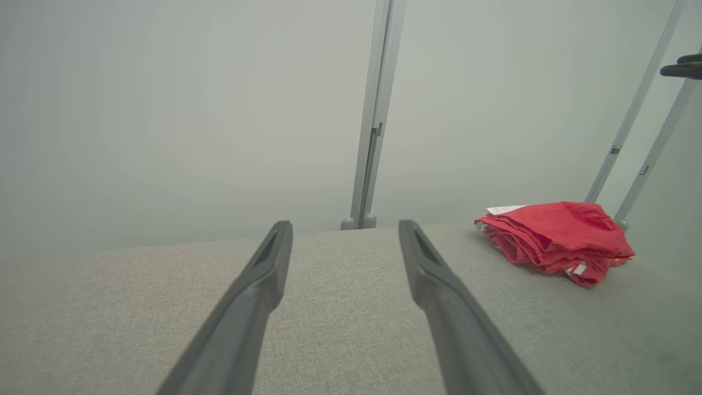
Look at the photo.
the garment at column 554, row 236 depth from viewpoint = 36 centimetres.
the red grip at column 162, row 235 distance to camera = No red grip visible.
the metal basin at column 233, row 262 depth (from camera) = Metal basin not visible.
